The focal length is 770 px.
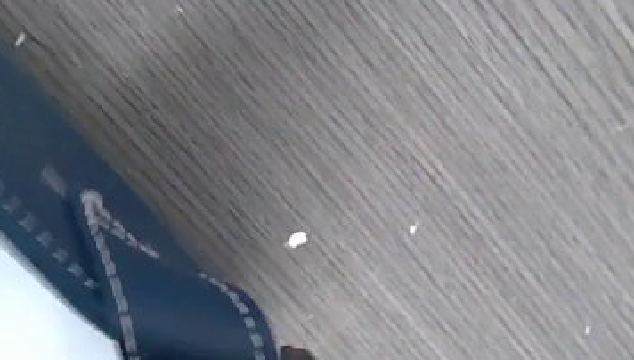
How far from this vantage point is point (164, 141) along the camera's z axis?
0.18 meters

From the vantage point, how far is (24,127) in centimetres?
15.5

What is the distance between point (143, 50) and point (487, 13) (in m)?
0.08

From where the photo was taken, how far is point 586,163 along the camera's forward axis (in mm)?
201

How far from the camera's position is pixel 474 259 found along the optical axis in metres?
0.20

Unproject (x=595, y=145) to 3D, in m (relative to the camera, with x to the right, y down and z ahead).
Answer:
(0.068, -0.008, 0.201)

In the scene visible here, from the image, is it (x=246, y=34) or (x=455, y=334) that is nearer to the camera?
(x=246, y=34)

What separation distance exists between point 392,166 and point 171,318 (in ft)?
0.28

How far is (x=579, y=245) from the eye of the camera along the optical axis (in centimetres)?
20.5

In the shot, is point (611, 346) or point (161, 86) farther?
point (611, 346)

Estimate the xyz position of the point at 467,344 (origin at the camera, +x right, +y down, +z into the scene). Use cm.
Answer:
(3.9, 4.4, 20.5)

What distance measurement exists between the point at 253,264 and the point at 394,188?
0.130 feet

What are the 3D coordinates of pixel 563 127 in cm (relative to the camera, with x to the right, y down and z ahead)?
(6.0, -1.2, 19.8)

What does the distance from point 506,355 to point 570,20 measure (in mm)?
85

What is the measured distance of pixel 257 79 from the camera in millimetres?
185

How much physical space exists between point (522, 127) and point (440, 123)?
2.0cm

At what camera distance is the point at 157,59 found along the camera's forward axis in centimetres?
18.0

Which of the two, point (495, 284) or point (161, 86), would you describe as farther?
point (495, 284)

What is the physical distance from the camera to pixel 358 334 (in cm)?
20.0

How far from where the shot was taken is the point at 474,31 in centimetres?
19.1

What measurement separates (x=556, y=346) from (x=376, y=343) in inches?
1.92
